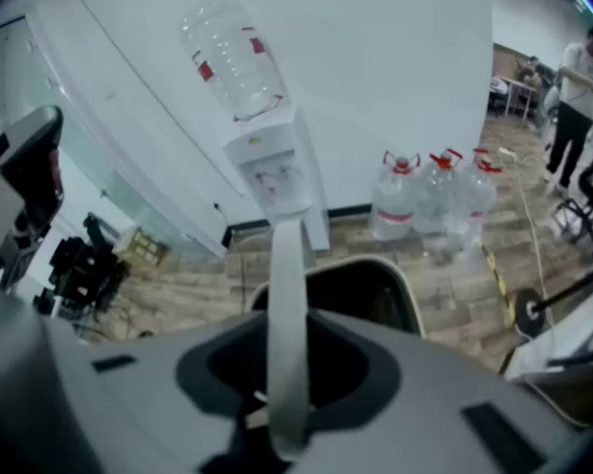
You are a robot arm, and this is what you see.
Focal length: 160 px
**Estimate the distance from the camera to pixel column 153, row 260.**
58.8 inches

**Which is farther from the spot the photo was taken from, pixel column 179, row 241 or the handle seen at column 286, row 285?**
Pixel column 179, row 241

**In terms of depth, which comes first from the camera: pixel column 315, row 243 or pixel column 287, row 216?**
Pixel column 287, row 216

**Next, the distance between pixel column 153, row 260 and the handle seen at column 286, row 285.**
84.7 inches

**distance camera pixel column 262, row 143**
20.2 inches

**pixel column 290, row 213 further than 20 inches from cam**
Yes

**Estimate how far pixel column 287, row 216 lies from pixel column 377, row 247 in the physical scene.**
23.8 inches

